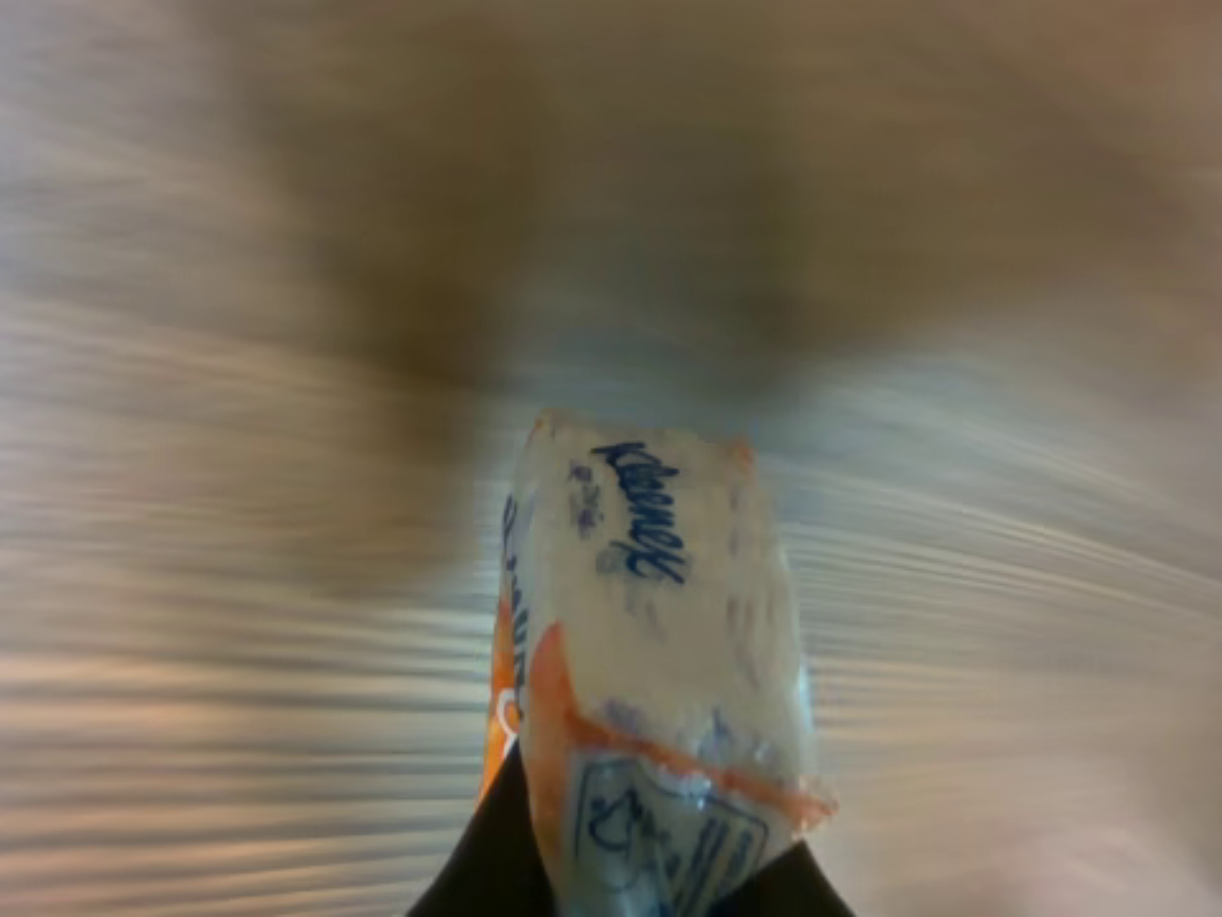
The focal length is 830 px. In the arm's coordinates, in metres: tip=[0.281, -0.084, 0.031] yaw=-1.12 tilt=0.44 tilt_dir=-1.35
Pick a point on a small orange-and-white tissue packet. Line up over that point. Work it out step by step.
Small orange-and-white tissue packet: pixel (650, 635)
Where the gripper would land: (511, 532)
Offset right in the image ≈ -0.004 m
Offset up in the image ≈ 0.029 m (measured parallel to the ground, though from here the point appears below the landing spot)
Image right, in the arm's axes = (cos(yaw), sin(yaw)) = (cos(-1.12), sin(-1.12)) = (0.436, -0.900)
Image up, in the arm's axes = (-sin(yaw), cos(yaw)) = (0.900, 0.436)
Move = offset right × image right + offset up × image up = -0.004 × (0.436, -0.900) + 0.029 × (0.900, 0.436) = (0.024, 0.016) m
Target = tip + move = (0.281, -0.084) + (0.024, 0.016) = (0.305, -0.068) m
Distance to move = √(0.024² + 0.016²) = 0.029 m
Already lined up (within 0.02 m)? 0.029 ≥ 0.02, so no
